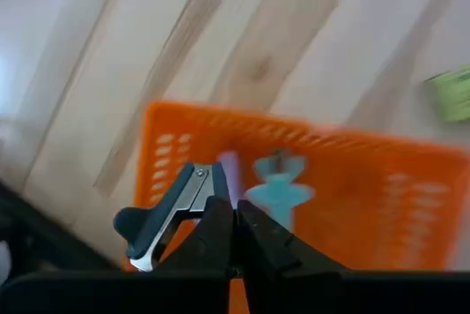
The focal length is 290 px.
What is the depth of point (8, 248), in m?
0.215
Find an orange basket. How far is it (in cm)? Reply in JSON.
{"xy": [363, 184], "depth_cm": 22.1}
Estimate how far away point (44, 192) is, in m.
0.266
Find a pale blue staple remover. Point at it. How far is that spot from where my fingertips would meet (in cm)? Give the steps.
Where the fingertips would meet: at (233, 211), depth ≈ 11.0 cm
Pale blue staple remover: at (280, 196), depth ≈ 19.1 cm
Ahead = object depth − fingertip depth = 19.1 − 11.0 = 8.1 cm
Right of the fingertips ≈ 3.9 cm
Down from the fingertips ≈ 0.4 cm
Straight-line distance = √(ahead² + right² + down²) = √(8.1² + 3.9² + 0.4²) = 9.0 cm
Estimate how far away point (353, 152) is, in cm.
21.7
